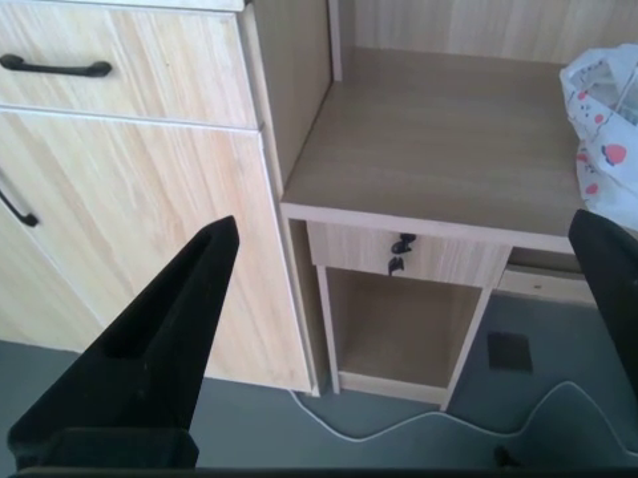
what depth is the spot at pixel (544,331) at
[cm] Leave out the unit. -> 106.5
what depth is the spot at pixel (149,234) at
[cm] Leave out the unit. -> 65.4
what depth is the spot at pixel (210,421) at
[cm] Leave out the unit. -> 100.8
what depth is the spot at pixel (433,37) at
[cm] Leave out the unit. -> 75.4
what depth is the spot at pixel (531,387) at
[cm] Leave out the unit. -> 98.5
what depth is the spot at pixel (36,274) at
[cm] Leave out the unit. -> 80.8
